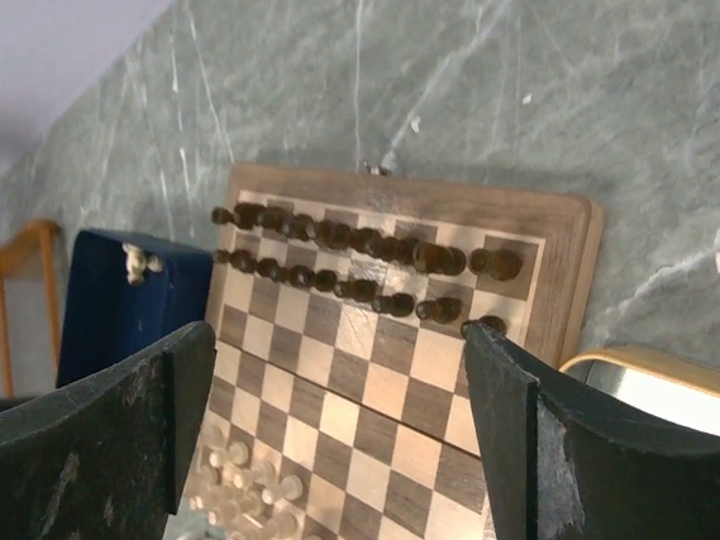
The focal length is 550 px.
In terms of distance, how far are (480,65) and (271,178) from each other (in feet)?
0.563

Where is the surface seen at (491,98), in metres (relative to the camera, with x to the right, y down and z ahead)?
(0.079, -0.103, 0.329)

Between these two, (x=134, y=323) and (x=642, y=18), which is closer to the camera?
(x=642, y=18)

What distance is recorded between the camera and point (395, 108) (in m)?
0.374

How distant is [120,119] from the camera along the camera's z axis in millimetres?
624

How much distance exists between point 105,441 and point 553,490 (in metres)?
0.069

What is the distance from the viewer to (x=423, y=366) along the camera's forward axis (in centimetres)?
32.1

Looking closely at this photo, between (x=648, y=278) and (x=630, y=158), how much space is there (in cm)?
6.2

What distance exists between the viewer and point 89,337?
1.896 ft

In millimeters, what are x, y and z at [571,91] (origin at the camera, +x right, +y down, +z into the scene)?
(115, -97, 298)

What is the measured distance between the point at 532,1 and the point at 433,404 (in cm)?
23.9

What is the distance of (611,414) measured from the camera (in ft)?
0.268

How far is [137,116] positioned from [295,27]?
0.816 ft

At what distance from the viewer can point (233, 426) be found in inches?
16.87

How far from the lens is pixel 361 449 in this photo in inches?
13.64

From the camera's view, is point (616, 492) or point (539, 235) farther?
point (539, 235)

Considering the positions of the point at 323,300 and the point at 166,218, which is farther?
the point at 166,218

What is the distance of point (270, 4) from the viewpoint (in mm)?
465

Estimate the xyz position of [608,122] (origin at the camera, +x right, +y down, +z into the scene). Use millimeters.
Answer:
(130, -77, 285)

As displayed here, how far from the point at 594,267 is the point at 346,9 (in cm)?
26.5

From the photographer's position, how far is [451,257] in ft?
0.961

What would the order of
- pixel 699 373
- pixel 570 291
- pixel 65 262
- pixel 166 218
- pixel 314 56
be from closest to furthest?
1. pixel 699 373
2. pixel 570 291
3. pixel 314 56
4. pixel 166 218
5. pixel 65 262

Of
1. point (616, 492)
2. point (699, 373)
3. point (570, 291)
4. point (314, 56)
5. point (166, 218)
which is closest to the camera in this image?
point (616, 492)
